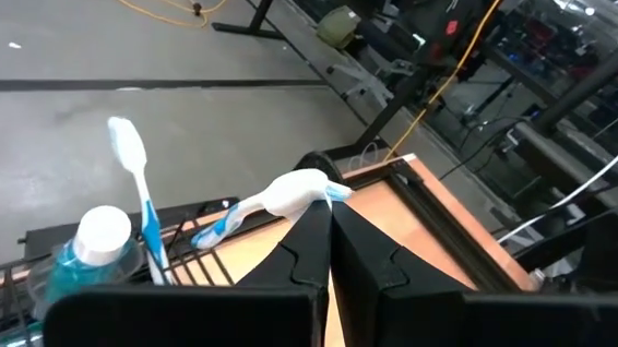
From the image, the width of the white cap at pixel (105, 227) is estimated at 2.1 cm.
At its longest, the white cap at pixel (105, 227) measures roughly 3.0 cm.
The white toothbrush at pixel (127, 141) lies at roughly 18.6 cm from the camera.
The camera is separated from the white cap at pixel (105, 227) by 16.7 cm.
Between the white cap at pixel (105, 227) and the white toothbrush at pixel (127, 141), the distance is 4.6 cm.
